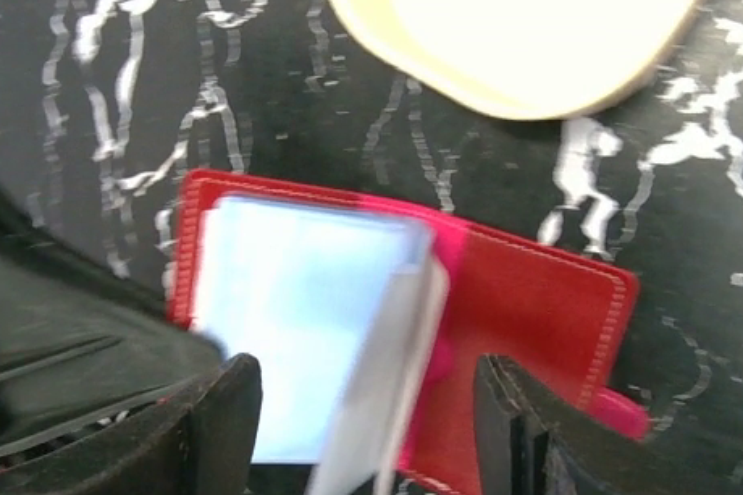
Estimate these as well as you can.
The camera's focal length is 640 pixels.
How far off is the card holder at [548, 308] from the hand's fingertips?
Answer: 8.6cm
